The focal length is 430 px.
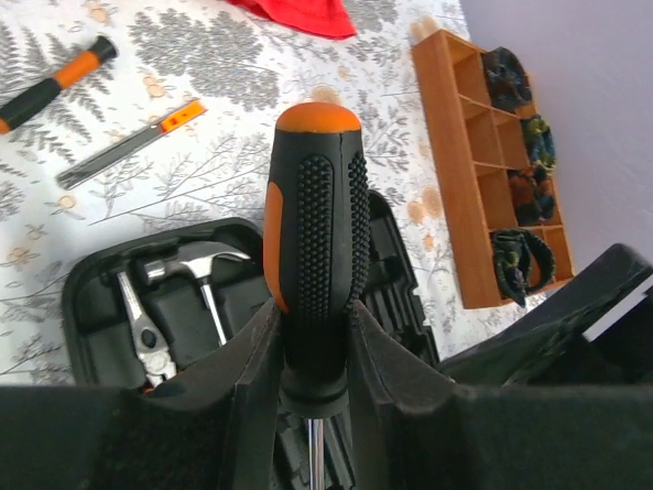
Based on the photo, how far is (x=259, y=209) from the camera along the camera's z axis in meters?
0.36

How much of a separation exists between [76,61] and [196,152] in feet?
0.31

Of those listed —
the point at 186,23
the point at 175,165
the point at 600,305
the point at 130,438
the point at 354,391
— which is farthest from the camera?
the point at 186,23

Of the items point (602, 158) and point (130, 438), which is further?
point (602, 158)

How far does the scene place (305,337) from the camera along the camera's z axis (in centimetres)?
12.4

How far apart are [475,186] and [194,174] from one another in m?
0.33

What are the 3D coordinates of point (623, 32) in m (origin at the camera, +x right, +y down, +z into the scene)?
(0.423, -0.302, 0.610)

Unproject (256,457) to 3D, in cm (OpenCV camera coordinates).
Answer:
(-1.4, 4.2, 8.3)

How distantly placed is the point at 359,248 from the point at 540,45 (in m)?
0.73

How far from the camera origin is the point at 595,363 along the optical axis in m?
0.22

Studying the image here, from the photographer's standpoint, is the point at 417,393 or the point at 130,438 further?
the point at 417,393

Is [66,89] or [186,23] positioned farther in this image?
[186,23]

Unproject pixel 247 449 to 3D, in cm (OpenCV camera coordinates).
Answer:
(-1.4, 3.5, 7.3)

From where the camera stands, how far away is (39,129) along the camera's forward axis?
260mm

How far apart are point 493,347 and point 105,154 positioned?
0.865 feet

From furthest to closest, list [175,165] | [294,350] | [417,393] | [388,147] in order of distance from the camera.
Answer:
[388,147], [175,165], [294,350], [417,393]

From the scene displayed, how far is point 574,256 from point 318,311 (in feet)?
2.37

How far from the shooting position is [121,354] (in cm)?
24.2

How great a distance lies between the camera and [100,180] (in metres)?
0.28

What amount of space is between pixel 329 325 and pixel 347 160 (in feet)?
0.15

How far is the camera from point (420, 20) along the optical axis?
0.59 m

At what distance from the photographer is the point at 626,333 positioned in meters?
0.23

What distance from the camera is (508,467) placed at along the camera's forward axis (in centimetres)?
3.0
